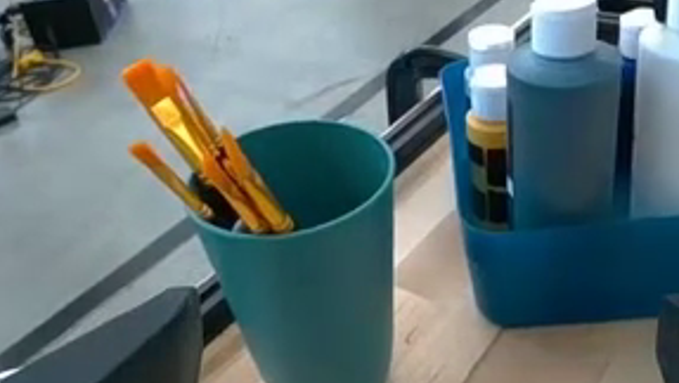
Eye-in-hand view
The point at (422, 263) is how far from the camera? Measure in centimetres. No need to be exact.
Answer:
around 44 centimetres
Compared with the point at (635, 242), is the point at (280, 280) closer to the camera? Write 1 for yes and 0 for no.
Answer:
1
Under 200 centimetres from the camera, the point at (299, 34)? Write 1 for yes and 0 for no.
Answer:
0
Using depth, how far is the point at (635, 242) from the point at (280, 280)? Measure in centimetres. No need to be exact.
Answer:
around 17 centimetres
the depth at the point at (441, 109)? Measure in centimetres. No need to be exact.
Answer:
around 54 centimetres
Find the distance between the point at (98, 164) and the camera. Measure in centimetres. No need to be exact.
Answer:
around 231 centimetres
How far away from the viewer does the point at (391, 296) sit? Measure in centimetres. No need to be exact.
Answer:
around 34 centimetres
